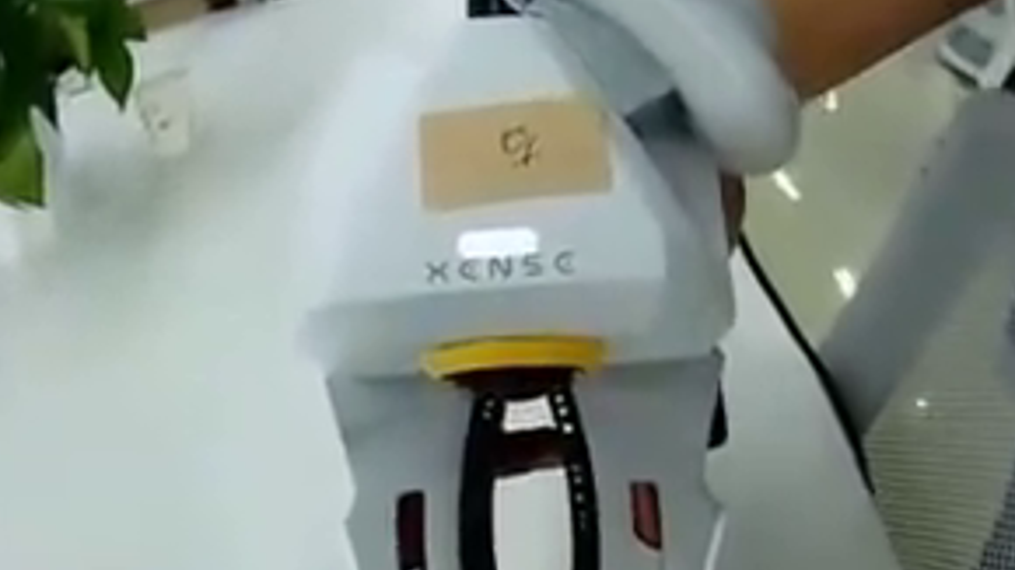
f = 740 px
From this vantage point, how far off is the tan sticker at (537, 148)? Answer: The tan sticker at (537, 148) is at a depth of 0.094 meters.
